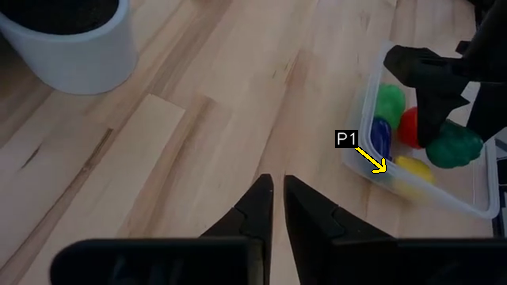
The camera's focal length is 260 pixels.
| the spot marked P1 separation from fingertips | 0.177 meters |
